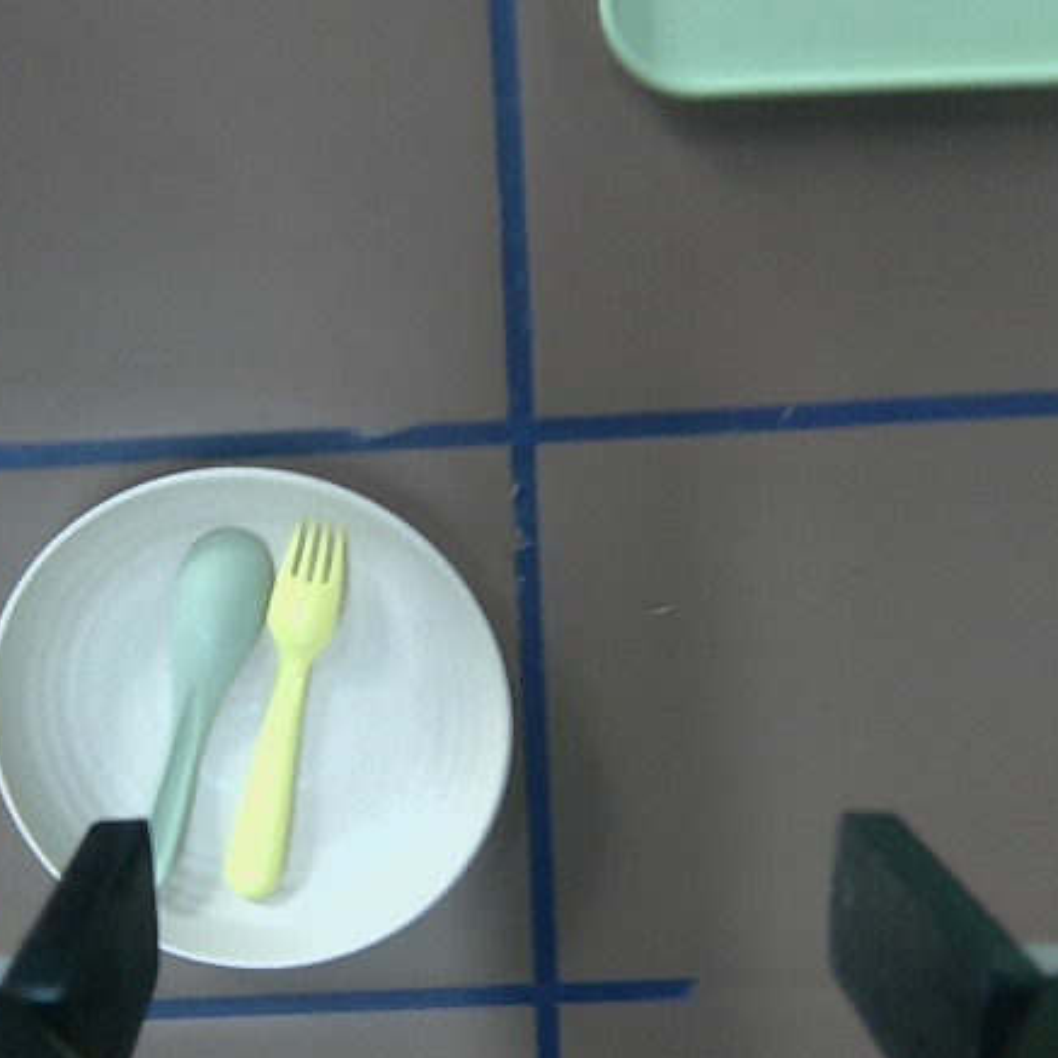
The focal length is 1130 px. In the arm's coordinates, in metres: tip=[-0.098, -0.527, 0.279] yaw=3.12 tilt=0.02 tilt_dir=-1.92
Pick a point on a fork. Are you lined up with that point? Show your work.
Fork: pixel (306, 594)
Spot straight below the gripper: (452, 538)
Error right in the picture ≈ -0.055 m
Error up in the picture ≈ -0.017 m
Picture right, in the arm's axes = (cos(yaw), sin(yaw)) = (cos(3.12), sin(3.12)) = (-1.000, 0.022)
Picture up, in the arm's axes = (-sin(yaw), cos(yaw)) = (-0.022, -1.000)
Move = error right * picture right + error up * picture up = -0.055 * (-1.000, 0.022) + (-0.017) * (-0.022, -1.000) = (0.055, 0.016) m
Goal = tip + move = (-0.098, -0.527) + (0.055, 0.016) = (-0.043, -0.511) m
Distance to move = sqrt(0.055^2 + 0.016^2) = 0.057 m
Lined up (within 0.02 m)? 0.057 >= 0.02, so no
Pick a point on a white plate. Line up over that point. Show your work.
White plate: pixel (407, 720)
Spot straight below the gripper: (452, 538)
Error right in the picture ≈ -0.017 m
Error up in the picture ≈ -0.072 m
Picture right, in the arm's axes = (cos(yaw), sin(yaw)) = (cos(3.12), sin(3.12)) = (-1.000, 0.022)
Picture up, in the arm's axes = (-sin(yaw), cos(yaw)) = (-0.022, -1.000)
Move = error right * picture right + error up * picture up = -0.017 * (-1.000, 0.022) + (-0.072) * (-0.022, -1.000) = (0.019, 0.072) m
Goal = tip + move = (-0.098, -0.527) + (0.019, 0.072) = (-0.079, -0.455) m
Distance to move = sqrt(0.019^2 + 0.072^2) = 0.074 m
Already lined up (within 0.02 m)? 0.074 >= 0.02, so no
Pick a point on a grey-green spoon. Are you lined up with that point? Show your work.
Grey-green spoon: pixel (226, 575)
Spot straight below the gripper: (452, 538)
Error right in the picture ≈ -0.084 m
Error up in the picture ≈ -0.010 m
Picture right, in the arm's axes = (cos(yaw), sin(yaw)) = (cos(3.12), sin(3.12)) = (-1.000, 0.022)
Picture up, in the arm's axes = (-sin(yaw), cos(yaw)) = (-0.022, -1.000)
Move = error right * picture right + error up * picture up = -0.084 * (-1.000, 0.022) + (-0.010) * (-0.022, -1.000) = (0.084, 0.008) m
Goal = tip + move = (-0.098, -0.527) + (0.084, 0.008) = (-0.014, -0.519) m
Distance to move = sqrt(0.084^2 + 0.008^2) = 0.084 m
Lined up (within 0.02 m)? 0.084 >= 0.02, so no
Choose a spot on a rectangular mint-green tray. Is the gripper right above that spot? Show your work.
Rectangular mint-green tray: pixel (683, 47)
Spot straight below the gripper: (452, 538)
Error right in the picture ≈ 0.082 m
Error up in the picture ≈ 0.174 m
Picture right, in the arm's axes = (cos(yaw), sin(yaw)) = (cos(3.12), sin(3.12)) = (-1.000, 0.022)
Picture up, in the arm's axes = (-sin(yaw), cos(yaw)) = (-0.022, -1.000)
Move = error right * picture right + error up * picture up = 0.082 * (-1.000, 0.022) + 0.174 * (-0.022, -1.000) = (-0.086, -0.172) m
Goal = tip + move = (-0.098, -0.527) + (-0.086, -0.172) = (-0.184, -0.699) m
Distance to move = sqrt((-0.086)^2 + (-0.172)^2) = 0.192 m
Lined up (within 0.02 m)? 0.192 >= 0.02, so no
